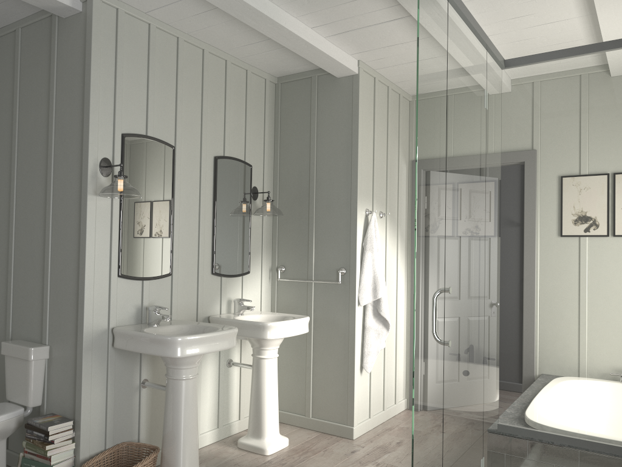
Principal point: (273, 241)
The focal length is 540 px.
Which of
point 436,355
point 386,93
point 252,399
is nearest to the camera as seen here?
point 436,355

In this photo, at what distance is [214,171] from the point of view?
379cm

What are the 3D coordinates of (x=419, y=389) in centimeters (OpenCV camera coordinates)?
(48, 48, 175)

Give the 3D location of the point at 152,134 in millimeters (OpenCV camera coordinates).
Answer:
(-744, -661, 3313)

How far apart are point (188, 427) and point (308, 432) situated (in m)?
1.35

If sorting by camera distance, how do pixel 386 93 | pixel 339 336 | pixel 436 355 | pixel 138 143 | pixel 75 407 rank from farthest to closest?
pixel 386 93, pixel 339 336, pixel 138 143, pixel 75 407, pixel 436 355

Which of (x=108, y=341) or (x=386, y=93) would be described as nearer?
(x=108, y=341)

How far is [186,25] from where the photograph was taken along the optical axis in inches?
135

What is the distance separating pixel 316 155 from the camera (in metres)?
4.17

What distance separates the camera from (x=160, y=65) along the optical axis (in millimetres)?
3381

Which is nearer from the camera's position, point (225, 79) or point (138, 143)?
point (138, 143)

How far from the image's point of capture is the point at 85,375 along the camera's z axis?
2.93m

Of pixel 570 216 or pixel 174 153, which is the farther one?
pixel 174 153

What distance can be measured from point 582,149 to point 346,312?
2618 mm

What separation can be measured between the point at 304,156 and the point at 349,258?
0.90 metres

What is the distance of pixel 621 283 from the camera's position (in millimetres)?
1442

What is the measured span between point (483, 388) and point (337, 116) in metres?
2.82

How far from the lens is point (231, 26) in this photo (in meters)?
3.42

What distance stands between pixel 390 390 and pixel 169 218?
2398 millimetres

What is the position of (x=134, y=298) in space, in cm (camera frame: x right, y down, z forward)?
(-83, 34, 321)

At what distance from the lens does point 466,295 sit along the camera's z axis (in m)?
1.67

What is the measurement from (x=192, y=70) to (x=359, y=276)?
187cm

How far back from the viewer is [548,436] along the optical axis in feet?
5.02
